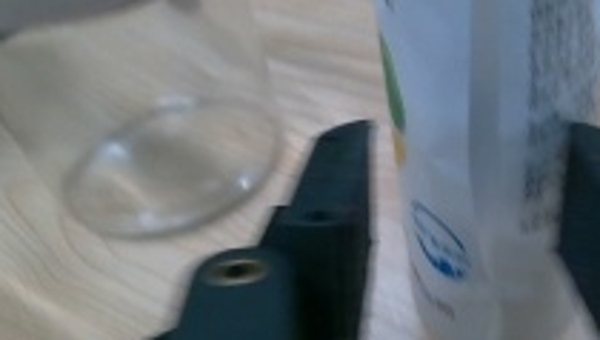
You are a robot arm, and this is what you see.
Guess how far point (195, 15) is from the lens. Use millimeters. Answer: I'd say 167 millimeters.
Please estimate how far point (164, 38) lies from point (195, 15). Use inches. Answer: Around 0.4 inches, point to point.
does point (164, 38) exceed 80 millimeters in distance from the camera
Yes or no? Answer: yes
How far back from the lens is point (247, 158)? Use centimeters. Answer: It's roughly 20.2 centimeters from the lens.
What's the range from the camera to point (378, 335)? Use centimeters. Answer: About 16.1 centimeters.
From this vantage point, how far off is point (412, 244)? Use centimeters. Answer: It's 12.8 centimeters away.
